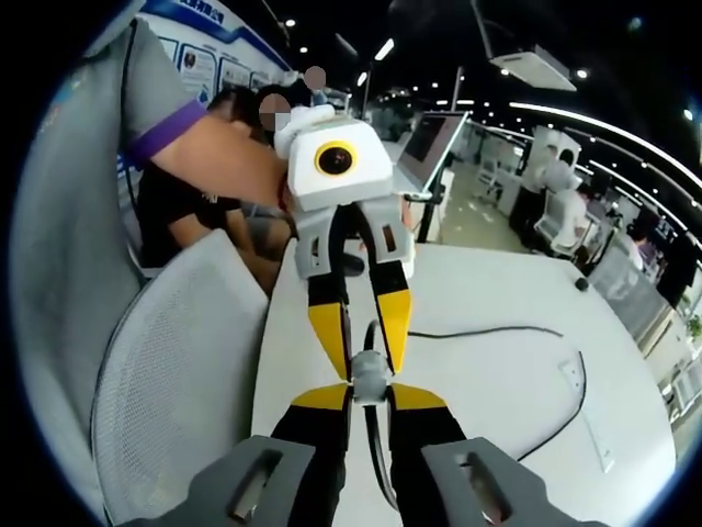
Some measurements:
Taking point (250, 304) as the reference, how far behind it is point (485, 165) in depth?

11.1 ft

What is the depth value of point (271, 180)?

0.8 ft

Point (438, 142) vs point (530, 138): is the first one nearer the camera? Reply YES or NO.

YES

quick check: point (535, 172) or point (525, 119) closer to cam?

point (535, 172)

how far is point (271, 180) from point (535, 172) in real life

11.7 ft

How far off is point (250, 304) from point (525, 119)?

18.0 ft

